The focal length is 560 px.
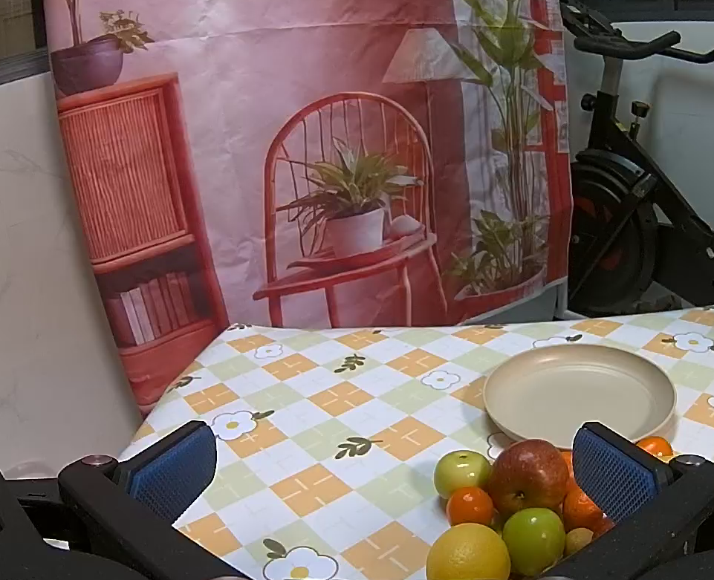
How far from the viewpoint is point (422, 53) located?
1148mm

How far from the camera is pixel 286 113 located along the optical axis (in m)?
1.021

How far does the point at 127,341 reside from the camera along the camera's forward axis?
0.948m

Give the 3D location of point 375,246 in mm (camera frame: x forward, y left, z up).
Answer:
(1210, -40, 95)

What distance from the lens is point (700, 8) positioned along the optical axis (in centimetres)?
137.8

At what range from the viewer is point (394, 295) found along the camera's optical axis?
1265 millimetres

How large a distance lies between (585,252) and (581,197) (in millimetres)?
175

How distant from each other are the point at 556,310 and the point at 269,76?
112.5 centimetres

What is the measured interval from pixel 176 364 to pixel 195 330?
7.5 cm

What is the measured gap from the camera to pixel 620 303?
5.181ft

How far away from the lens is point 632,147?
1401 millimetres

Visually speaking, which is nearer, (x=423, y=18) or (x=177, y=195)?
(x=177, y=195)

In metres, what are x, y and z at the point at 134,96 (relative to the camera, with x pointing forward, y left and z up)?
(0.856, 0.382, 0.328)

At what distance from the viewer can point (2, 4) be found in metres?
0.971

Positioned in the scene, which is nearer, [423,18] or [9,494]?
[9,494]

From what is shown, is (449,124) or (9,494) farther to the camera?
(449,124)

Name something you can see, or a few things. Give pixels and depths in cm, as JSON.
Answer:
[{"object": "plate", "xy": [580, 393], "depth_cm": 55.0}, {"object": "red apple", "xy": [530, 474], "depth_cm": 37.7}]

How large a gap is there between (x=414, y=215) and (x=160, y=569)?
121.2cm
